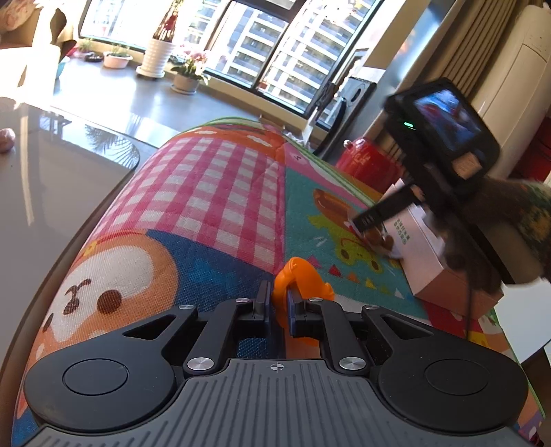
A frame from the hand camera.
play mat (x, y): (214, 192)
measured depth of the pink box (cm): 28.3
